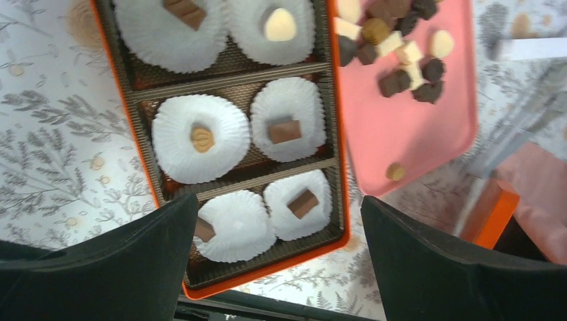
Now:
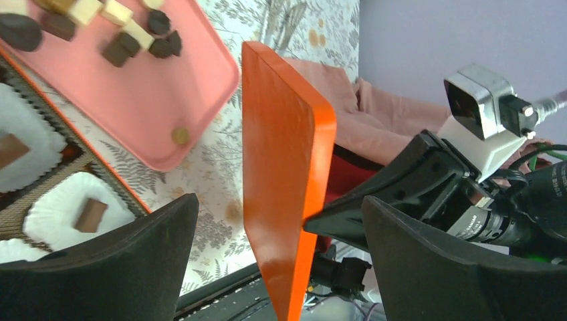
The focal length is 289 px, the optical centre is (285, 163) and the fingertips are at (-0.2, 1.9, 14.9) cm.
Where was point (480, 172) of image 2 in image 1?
out of view
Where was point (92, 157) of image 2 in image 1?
[336, 162]
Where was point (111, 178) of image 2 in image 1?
[338, 184]
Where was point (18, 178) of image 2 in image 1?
[282, 153]
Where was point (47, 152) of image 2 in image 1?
[305, 142]
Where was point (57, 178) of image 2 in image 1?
[307, 168]
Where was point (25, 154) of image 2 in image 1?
[296, 138]
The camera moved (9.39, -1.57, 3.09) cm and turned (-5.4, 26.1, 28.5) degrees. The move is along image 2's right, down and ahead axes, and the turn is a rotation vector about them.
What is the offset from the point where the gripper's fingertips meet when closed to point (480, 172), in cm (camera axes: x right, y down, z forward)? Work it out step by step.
Match in image 1: out of view, so can't triangulate
Depth ≈ 20.4 cm
Right of the camera ≈ 14.0 cm
Down from the camera ≈ 0.6 cm
From the fingertips = (right, down, depth) - fingertips = (14.0, 0.6, 20.4) - (-0.2, 1.9, 14.9) = (14.2, -1.3, 5.5) cm
Is that point where the fingertips would close? no
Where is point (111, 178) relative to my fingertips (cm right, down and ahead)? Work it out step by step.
Match in image 1: (338, 184)
Lens distortion: small
Without the rotation = (338, 184) rotated by (5.4, -26.1, -28.5) degrees = (206, 162)
Disparity in x = 206 - 111 = 95 px
Pixels from centre = 206 - 285 = -79 px
Depth = (focal length · move right - pixels from centre · move ahead) / disparity = (289 · 9.39 - (-79) · 3.09) / 95 = (2713.71 - (-244.11)) / 95 = 2957.82 / 95 = 31.1 cm
Right of the camera ≈ -18.9 cm
Down from the camera ≈ 1.6 cm
From the fingertips = (right, down, depth) - fingertips = (-18.9, 1.6, 31.1) - (-0.2, 1.9, 14.9) = (-18.7, -0.3, 16.2) cm
Is that point where the fingertips would close? no
